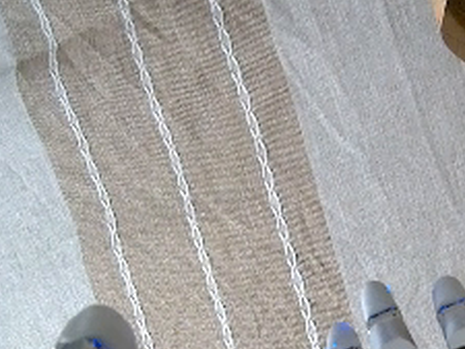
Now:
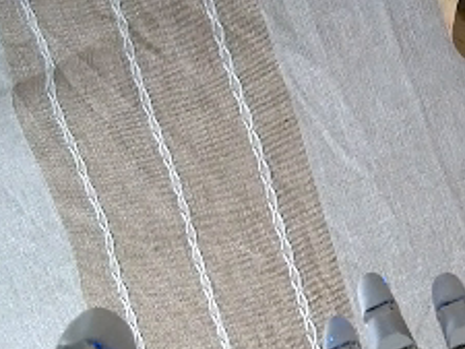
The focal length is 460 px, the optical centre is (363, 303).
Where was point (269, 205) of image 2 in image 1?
[265, 184]
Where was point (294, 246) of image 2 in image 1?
[290, 225]
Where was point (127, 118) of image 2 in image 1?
[128, 99]
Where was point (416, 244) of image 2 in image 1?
[407, 224]
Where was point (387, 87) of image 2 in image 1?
[381, 72]
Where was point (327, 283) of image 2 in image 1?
[321, 261]
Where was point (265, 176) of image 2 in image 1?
[262, 156]
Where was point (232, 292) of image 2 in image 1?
[230, 269]
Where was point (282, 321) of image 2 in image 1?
[276, 297]
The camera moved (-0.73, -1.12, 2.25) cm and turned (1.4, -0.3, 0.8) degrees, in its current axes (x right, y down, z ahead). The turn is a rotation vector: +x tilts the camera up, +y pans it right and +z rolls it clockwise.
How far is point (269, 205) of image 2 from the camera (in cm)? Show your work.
In image 1: (265, 184)
Lens distortion: small, but non-square pixels can throw off triangulation
Depth ≈ 53.8 cm
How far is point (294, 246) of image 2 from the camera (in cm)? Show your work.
In image 1: (290, 225)
Lens distortion: small, but non-square pixels can throw off triangulation
Depth ≈ 53.8 cm
